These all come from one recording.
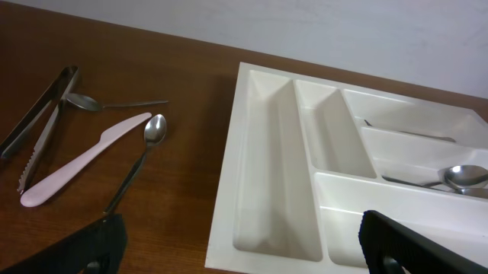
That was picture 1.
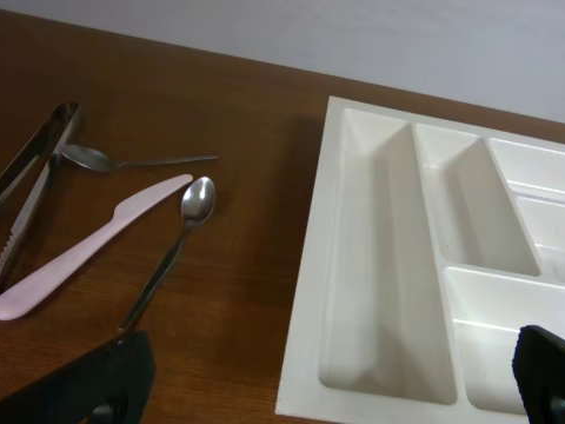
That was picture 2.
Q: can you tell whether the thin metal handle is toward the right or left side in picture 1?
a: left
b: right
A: a
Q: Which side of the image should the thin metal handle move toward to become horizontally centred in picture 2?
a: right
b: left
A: a
